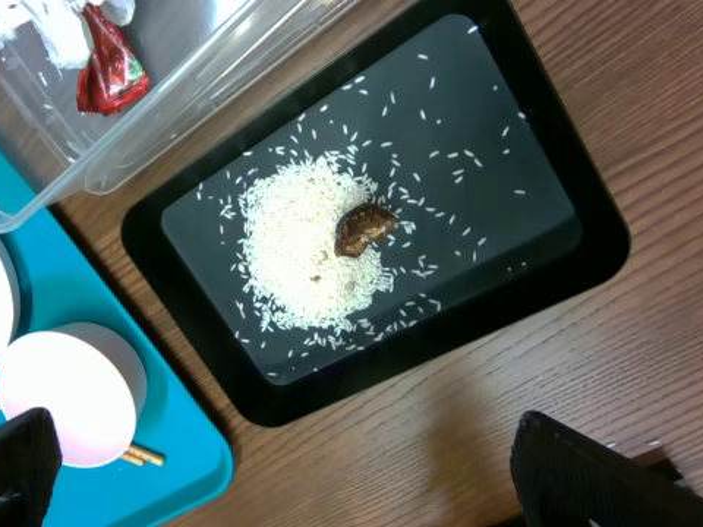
To reach the black tray at (x=529, y=202), the hand has to go right.
The forward offset of the black tray at (x=529, y=202) from the gripper's fingertips along the approach axis is 21.6 cm.
